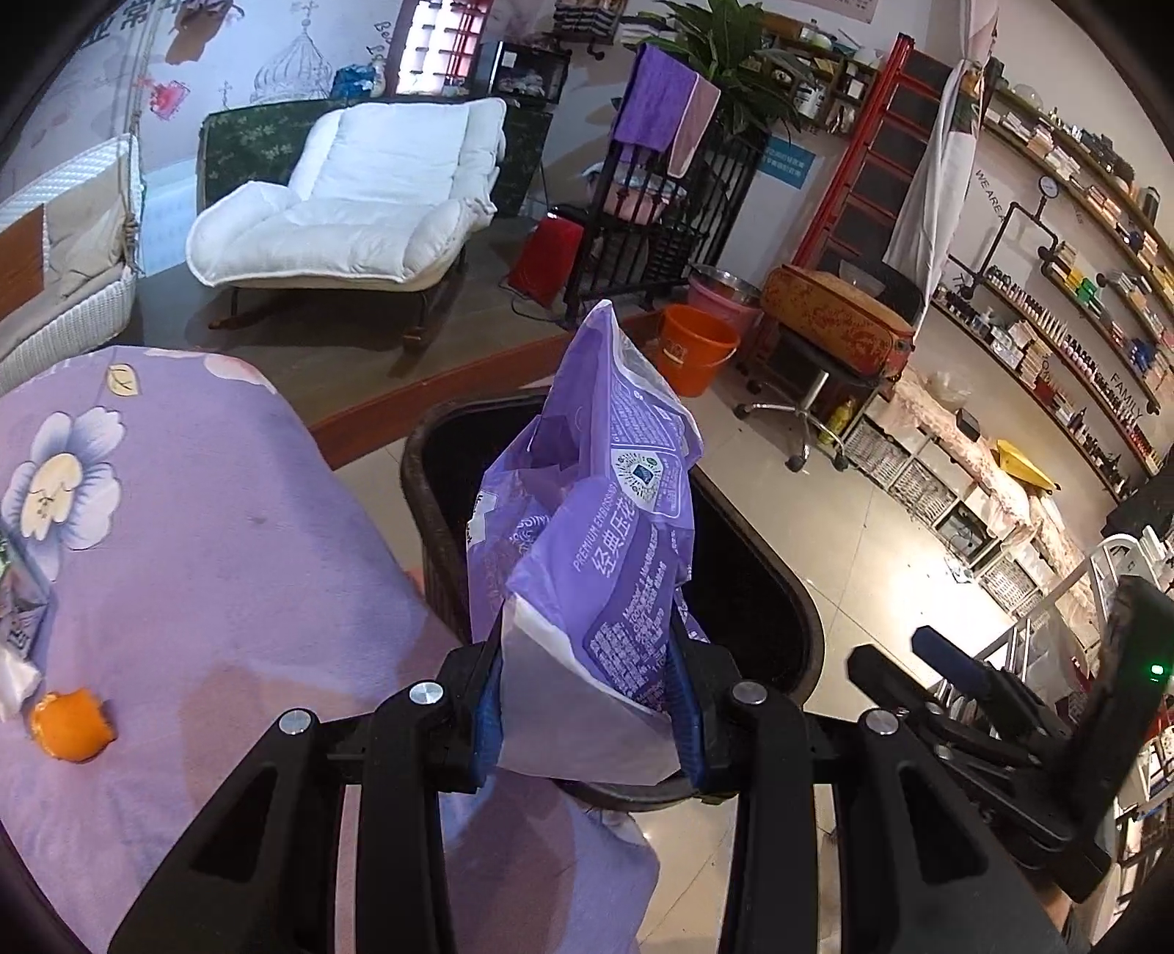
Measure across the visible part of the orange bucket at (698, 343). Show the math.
True size ~ 24.6 cm
Opposite edges: (662, 327), (717, 370)
Size in pixels = sqrt((717 - 662)**2 + (370 - 327)**2) = 70 px
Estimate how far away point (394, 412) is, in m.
1.014
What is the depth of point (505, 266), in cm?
172.7
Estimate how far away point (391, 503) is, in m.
0.934
